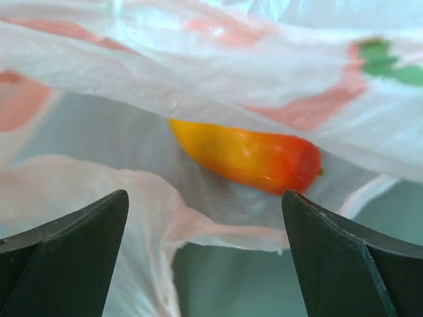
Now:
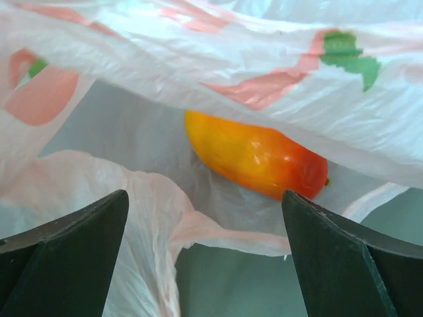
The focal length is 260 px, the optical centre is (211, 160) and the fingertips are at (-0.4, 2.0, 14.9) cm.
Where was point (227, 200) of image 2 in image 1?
[218, 196]
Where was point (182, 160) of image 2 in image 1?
[168, 156]
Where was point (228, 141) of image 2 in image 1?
[216, 136]
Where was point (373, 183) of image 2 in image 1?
[368, 175]
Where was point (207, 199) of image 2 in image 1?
[198, 196]
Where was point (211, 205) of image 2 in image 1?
[202, 201]
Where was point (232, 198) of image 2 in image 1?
[223, 193]
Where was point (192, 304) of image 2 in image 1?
[190, 306]
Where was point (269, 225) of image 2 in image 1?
[262, 219]
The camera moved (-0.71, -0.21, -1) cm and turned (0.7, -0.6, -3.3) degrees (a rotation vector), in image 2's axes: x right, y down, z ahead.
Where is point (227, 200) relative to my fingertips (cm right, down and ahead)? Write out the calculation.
In image 1: (218, 196)
Lens distortion: small
With the camera's turn undone = (218, 196) rotated by (-0.7, 0.6, 3.3) degrees = (219, 200)
Shift in x = 219 - 227 = -8 px, too small to triangulate
Depth by eye ~ 22.3 cm
Right of the camera = (x - centre x) * depth / focal length = (227 - 211) * 22.3 / 260 = 1.4 cm
Down from the camera = (y - centre y) * depth / focal length = (200 - 160) * 22.3 / 260 = 3.4 cm
Offset = (right, down, depth) - fingertips = (1.4, 3.4, 22.3) - (-0.4, 2.0, 14.9) = (1.8, 1.4, 7.4) cm
Would the fingertips close on that exact spot? no
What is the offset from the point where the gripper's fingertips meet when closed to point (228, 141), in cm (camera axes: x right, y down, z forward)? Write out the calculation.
In image 1: (216, 136)
Lens distortion: small
With the camera's turn undone = (216, 136) rotated by (-0.7, 0.6, 3.3) degrees = (220, 140)
Shift in x = 220 - 228 = -8 px, too small to triangulate
Depth by eye ~ 18.7 cm
Right of the camera = (x - centre x) * depth / focal length = (228 - 211) * 18.7 / 260 = 1.2 cm
Down from the camera = (y - centre y) * depth / focal length = (141 - 160) * 18.7 / 260 = -1.4 cm
Offset = (right, down, depth) - fingertips = (1.2, -1.4, 18.7) - (-0.4, 2.0, 14.9) = (1.6, -3.4, 3.8) cm
Would the fingertips close on that exact spot? no
